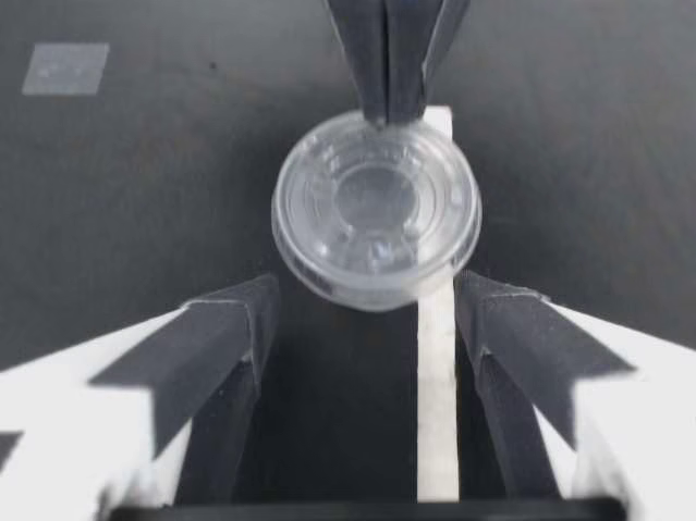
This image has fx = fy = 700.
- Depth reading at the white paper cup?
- not visible
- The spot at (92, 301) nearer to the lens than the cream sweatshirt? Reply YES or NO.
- not in view
